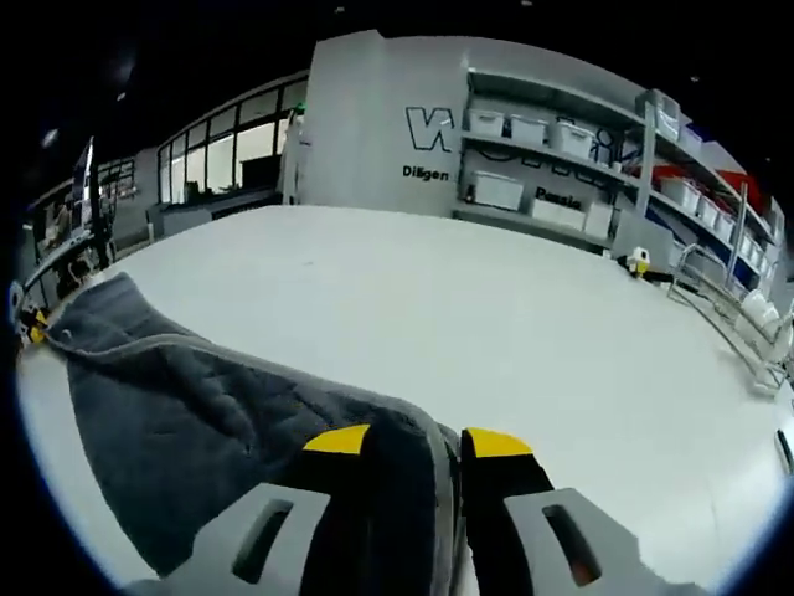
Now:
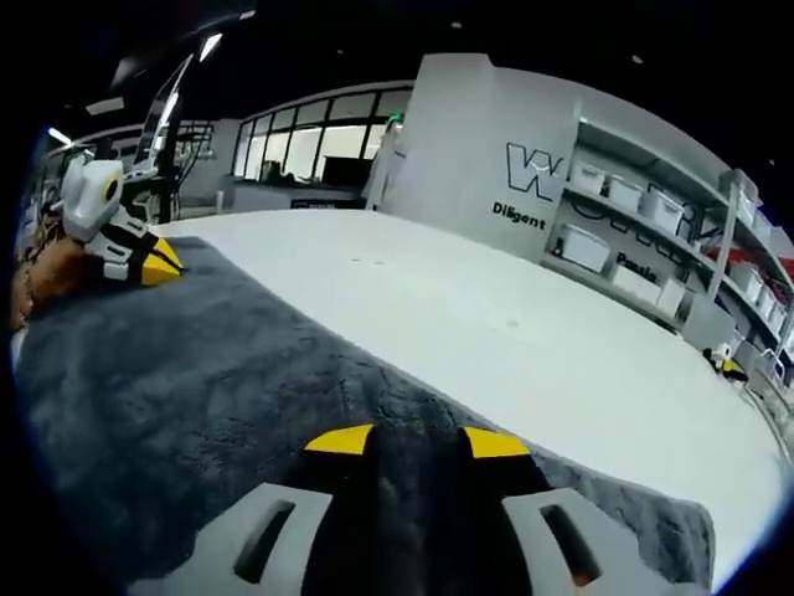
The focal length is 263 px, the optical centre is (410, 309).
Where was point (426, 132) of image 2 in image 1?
[326, 116]
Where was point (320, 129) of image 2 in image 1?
[233, 136]
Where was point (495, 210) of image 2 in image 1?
[405, 173]
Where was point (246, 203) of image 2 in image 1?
[173, 228]
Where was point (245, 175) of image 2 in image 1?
[171, 200]
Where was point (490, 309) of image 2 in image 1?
[299, 260]
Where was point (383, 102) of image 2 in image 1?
[287, 96]
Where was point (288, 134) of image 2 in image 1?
[204, 149]
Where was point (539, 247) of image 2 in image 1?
[451, 199]
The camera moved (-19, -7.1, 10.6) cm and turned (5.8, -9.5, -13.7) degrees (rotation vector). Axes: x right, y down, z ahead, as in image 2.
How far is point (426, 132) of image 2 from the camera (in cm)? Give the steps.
In image 1: (326, 116)
Lens distortion: too large to triangulate
Depth by eye ≈ 222.3 cm
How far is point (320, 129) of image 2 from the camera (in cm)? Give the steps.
In image 1: (233, 136)
Lens distortion: too large to triangulate
Depth by eye ≈ 356.2 cm
